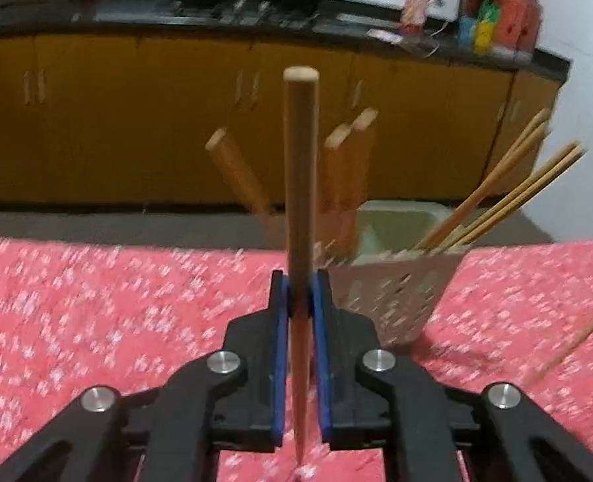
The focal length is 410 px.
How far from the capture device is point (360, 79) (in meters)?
1.385

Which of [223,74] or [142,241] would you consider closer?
[223,74]

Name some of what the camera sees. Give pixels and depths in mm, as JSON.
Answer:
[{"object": "utensil holder", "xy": [394, 275], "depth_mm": 294}]

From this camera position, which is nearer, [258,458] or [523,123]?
[258,458]

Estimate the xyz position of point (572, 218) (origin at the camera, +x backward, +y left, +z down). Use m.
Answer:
(-1.675, -1.365, -0.066)

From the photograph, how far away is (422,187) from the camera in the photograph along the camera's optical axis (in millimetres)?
1774

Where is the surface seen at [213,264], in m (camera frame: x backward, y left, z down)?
(-0.455, 0.094, 0.028)

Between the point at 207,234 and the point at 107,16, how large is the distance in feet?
2.862

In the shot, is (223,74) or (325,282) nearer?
(325,282)

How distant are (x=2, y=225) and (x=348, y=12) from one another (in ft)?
5.978

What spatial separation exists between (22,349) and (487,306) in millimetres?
511

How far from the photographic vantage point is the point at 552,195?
70.51 inches

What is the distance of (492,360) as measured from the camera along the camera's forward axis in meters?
0.392

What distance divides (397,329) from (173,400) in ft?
1.011

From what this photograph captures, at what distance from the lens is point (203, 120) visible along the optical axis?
1349 millimetres

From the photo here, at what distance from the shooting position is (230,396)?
76 mm

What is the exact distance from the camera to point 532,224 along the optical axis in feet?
6.311

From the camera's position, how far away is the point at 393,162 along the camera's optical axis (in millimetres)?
1650
